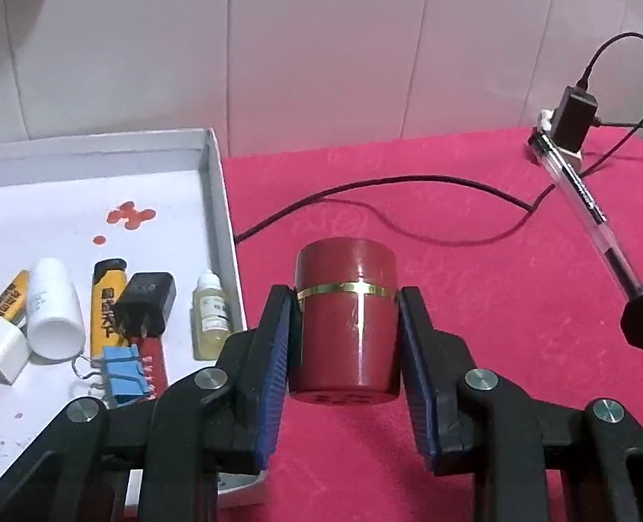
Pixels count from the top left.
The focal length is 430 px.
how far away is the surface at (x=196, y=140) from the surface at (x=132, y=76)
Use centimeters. 8.3 cm
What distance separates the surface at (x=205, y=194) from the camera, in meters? 0.357 m
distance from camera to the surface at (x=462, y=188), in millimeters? 406 mm
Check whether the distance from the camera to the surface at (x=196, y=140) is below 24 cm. no
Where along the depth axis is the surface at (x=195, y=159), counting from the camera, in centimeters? 37.4 cm
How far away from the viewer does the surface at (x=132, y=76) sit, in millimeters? 322 mm
